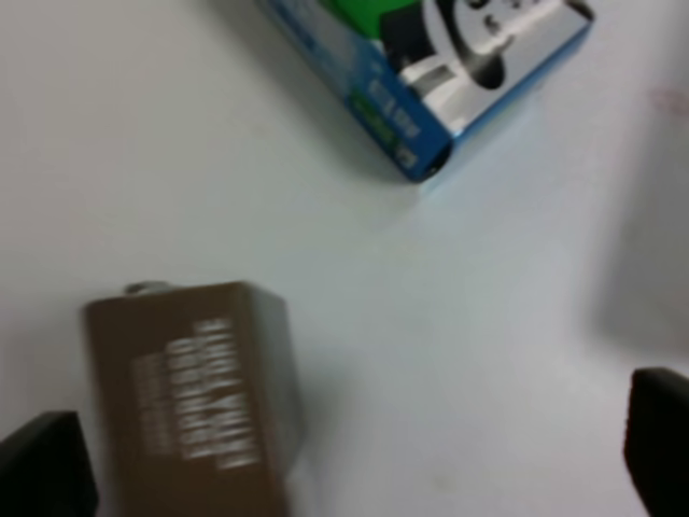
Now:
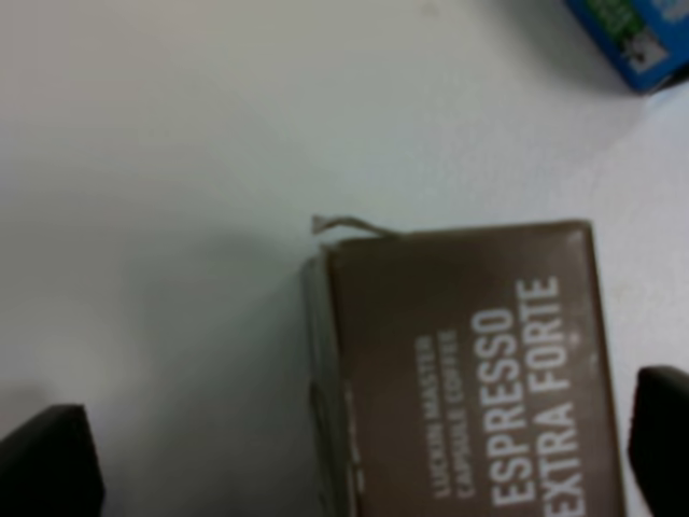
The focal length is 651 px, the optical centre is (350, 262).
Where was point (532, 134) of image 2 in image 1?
[338, 213]
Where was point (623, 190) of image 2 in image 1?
[406, 250]
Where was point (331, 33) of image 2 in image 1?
[188, 148]
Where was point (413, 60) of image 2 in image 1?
[250, 165]
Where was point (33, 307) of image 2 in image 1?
out of view
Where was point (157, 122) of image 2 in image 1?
[60, 216]
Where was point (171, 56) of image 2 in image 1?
[70, 169]
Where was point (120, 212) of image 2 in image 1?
[32, 282]
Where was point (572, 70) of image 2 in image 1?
[365, 167]
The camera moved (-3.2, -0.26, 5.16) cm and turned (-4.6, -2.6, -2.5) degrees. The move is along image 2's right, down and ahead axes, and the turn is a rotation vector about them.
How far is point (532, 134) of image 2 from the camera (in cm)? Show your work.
Match in image 1: (338, 213)
Lens distortion: small
With the camera's turn undone = (338, 213) rotated by (4.6, 2.6, 2.5) degrees = (371, 160)
Shift in x = 371 − 532 = -161 px
Pixels from centre = 371 − 350 = 21 px
Depth = (focal length × move right − pixels from centre × move ahead) / shift = (651 × (-3.2) − 21 × 5.16) / (-161) = (-2083.2 − 108.36) / (-161) = -2191.56 / (-161) = 13.6 cm
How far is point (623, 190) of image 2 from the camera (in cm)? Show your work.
Match in image 1: (406, 250)
Lens distortion: small
With the camera's turn undone = (406, 250) rotated by (4.6, 2.6, 2.5) degrees = (438, 200)
Shift in x = 438 − 623 = -185 px
Pixels from centre = 438 − 350 = 88 px
Depth = (focal length × move right − pixels from centre × move ahead) / shift = (651 × (-3.2) − 88 × 5.16) / (-185) = (-2083.2 − 454.08) / (-185) = -2537.28 / (-185) = 13.7 cm
